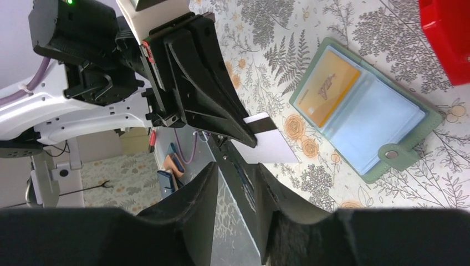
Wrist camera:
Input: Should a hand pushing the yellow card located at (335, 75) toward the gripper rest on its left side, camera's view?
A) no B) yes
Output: A
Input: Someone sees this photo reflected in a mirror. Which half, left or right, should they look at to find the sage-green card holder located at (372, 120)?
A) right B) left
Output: B
